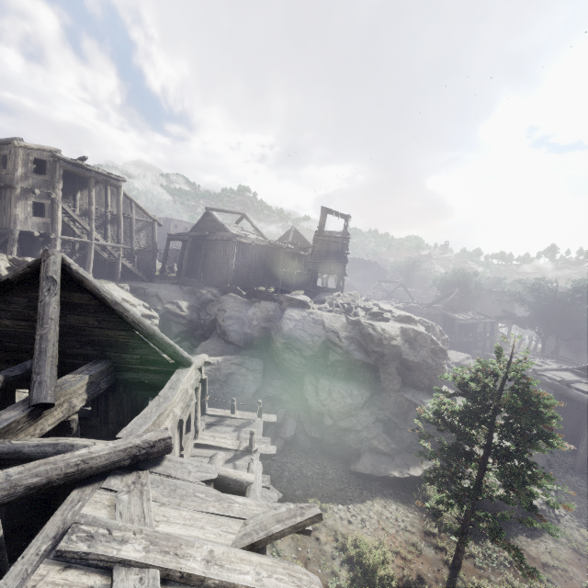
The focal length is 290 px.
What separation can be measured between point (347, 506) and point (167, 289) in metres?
21.9

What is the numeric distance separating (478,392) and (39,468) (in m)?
11.1

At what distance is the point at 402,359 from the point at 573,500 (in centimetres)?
1039

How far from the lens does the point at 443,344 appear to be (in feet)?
80.7

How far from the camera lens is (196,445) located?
10.3 m

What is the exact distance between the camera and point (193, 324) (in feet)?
83.8

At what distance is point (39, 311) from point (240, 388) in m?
11.6

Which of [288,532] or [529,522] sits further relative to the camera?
[529,522]

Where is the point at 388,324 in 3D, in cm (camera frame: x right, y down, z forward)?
(594, 194, 1855)

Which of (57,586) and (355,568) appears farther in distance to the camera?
(355,568)

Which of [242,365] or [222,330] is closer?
[242,365]

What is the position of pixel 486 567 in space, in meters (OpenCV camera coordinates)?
(6.85, 9.73, 10.46)

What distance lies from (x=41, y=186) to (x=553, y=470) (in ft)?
120

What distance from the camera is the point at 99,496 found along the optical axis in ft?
13.9

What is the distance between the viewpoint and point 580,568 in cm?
1102

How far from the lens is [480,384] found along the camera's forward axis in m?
9.64

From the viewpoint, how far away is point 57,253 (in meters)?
8.70

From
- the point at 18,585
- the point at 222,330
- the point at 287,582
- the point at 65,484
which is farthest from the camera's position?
the point at 222,330

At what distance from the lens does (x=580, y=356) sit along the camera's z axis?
4344 cm

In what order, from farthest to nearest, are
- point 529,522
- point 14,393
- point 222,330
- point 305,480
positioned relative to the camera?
1. point 222,330
2. point 305,480
3. point 14,393
4. point 529,522

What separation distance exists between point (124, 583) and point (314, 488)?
36.7 feet

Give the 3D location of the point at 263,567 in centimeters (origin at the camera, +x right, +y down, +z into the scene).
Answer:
(-41, 360, 387)

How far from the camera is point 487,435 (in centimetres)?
1055
